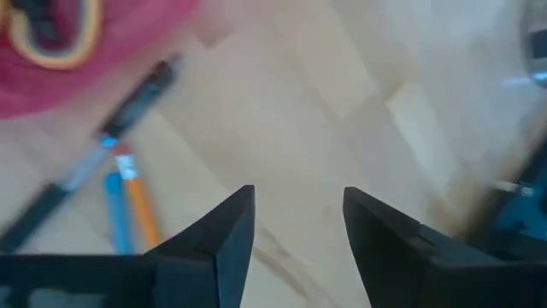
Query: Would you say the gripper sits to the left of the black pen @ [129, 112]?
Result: nope
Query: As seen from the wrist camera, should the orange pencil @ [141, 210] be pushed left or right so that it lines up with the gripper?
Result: right
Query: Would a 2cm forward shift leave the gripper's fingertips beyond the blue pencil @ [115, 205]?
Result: nope
